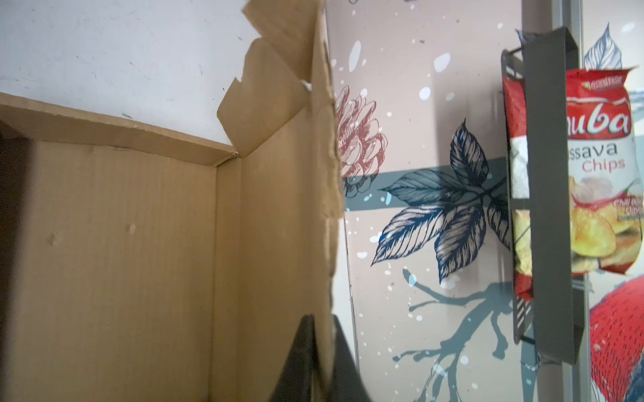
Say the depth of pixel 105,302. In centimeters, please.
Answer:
Its depth is about 16.9 cm.
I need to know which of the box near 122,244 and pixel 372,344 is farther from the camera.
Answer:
My answer is pixel 372,344.
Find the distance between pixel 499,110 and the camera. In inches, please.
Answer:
17.1 in from the camera.
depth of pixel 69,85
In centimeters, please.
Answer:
Roughly 19.3 cm.
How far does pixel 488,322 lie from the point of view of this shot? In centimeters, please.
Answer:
47.4 cm.
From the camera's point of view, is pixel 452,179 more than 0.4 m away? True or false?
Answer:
true
